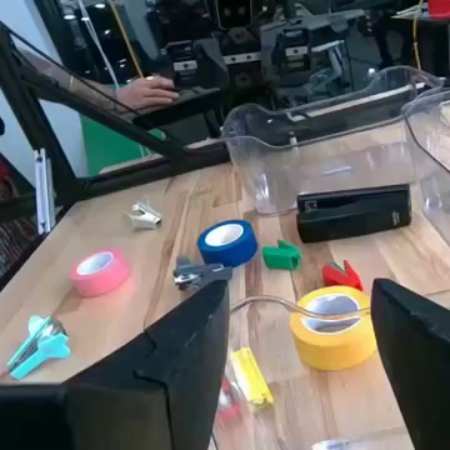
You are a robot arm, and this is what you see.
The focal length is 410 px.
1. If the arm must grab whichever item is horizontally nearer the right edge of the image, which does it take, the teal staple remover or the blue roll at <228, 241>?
the blue roll
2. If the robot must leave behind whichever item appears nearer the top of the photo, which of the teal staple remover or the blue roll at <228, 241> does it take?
the teal staple remover
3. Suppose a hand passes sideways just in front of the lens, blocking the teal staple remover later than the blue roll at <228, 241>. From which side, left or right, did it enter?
right
